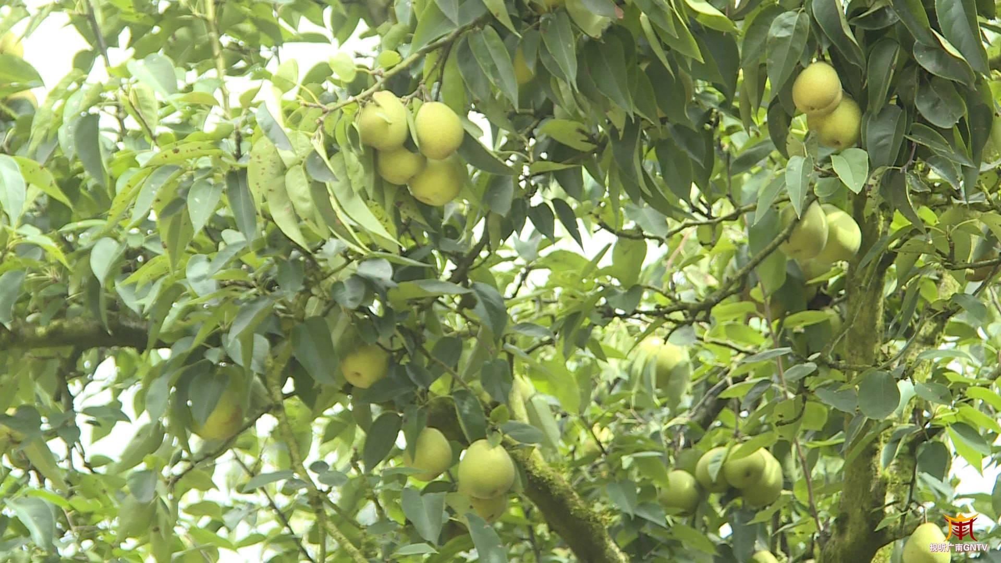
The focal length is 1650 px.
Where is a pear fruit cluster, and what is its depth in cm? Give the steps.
Pixel: (430, 141)
Opposite edges: (369, 101), (461, 191)
Apparent size = √((461 - 369)² + (191 - 101)²) = 129 px
Real size ≈ 14.4 cm
Depth = focal length · real size / apparent size = 1650 · 14.4 / 129 = 184.2 cm
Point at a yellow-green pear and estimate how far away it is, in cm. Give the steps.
Pixel: (383, 121)
Opposite edges: (381, 149), (385, 90)
Apparent size = √((385 - 381)² + (149 - 90)²) = 59 px
Real size ≈ 6.6 cm
Depth = focal length · real size / apparent size = 1650 · 6.6 / 59 = 184.6 cm
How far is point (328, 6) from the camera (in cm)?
258.1
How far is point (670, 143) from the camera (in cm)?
205.8
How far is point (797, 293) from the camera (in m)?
2.620
